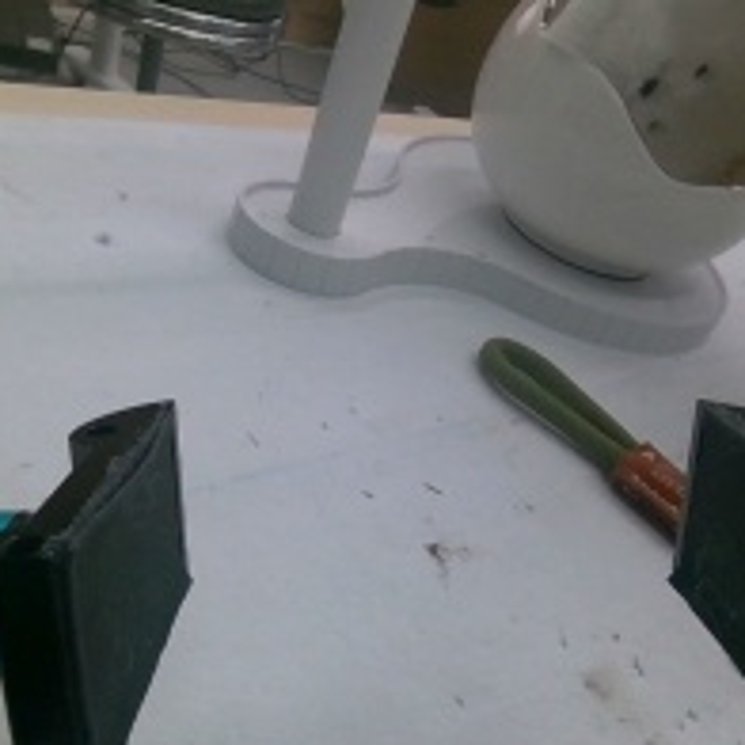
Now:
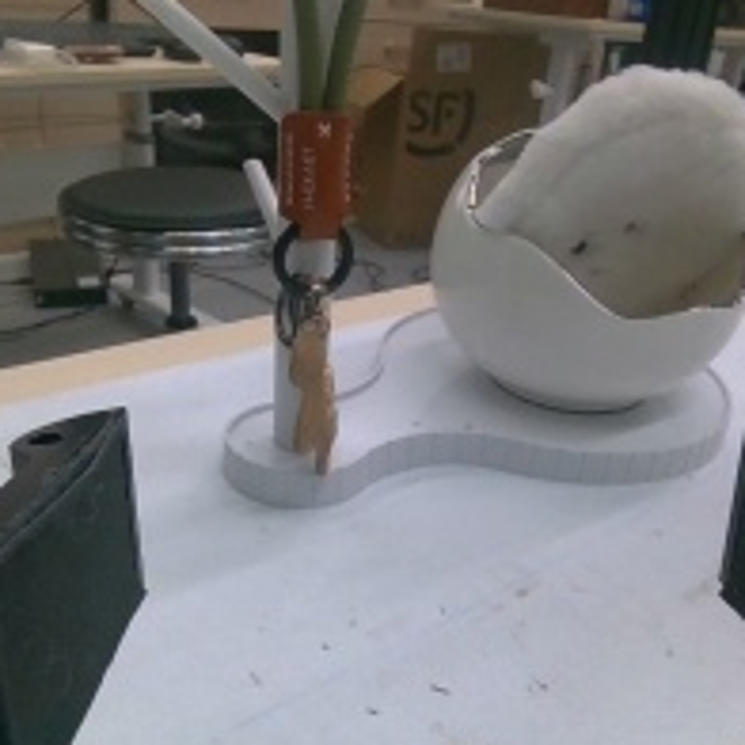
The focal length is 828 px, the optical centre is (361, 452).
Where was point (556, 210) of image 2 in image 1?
[636, 36]
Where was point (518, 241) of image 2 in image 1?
[588, 68]
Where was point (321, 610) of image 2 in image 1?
[322, 391]
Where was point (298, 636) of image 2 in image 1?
[298, 410]
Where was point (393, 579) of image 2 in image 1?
[394, 380]
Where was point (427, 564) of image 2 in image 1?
[428, 375]
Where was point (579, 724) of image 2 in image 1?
[560, 546]
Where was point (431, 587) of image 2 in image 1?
[430, 396]
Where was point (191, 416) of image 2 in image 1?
[196, 176]
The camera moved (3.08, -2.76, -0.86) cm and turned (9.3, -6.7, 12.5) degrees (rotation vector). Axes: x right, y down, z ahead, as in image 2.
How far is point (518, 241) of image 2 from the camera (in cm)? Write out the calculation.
In image 1: (588, 68)
Lens distortion: small
Without the rotation = (588, 68) rotated by (-9.3, 6.7, -12.5) degrees = (604, 163)
Disparity in x = 604 - 518 = 86 px
Pixels from centre = 604 - 361 = 243 px
Depth = (focal length * move right - pixels from centre * move ahead) / disparity = (828 * 3.08 - 243 * (-0.86)) / 86 = (2550.24 - (-208.98)) / 86 = 2759.22 / 86 = 32.1 cm
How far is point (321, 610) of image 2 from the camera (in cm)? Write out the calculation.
In image 1: (322, 391)
Lens distortion: small
Without the rotation = (322, 391) rotated by (-9.3, 6.7, -12.5) degrees = (421, 524)
Disparity in x = 421 - 321 = 100 px
Pixels from centre = 421 - 361 = 60 px
Depth = (focal length * move right - pixels from centre * move ahead) / disparity = (828 * 3.08 - 60 * (-0.86)) / 100 = (2550.24 - (-51.6)) / 100 = 2601.84 / 100 = 26.0 cm
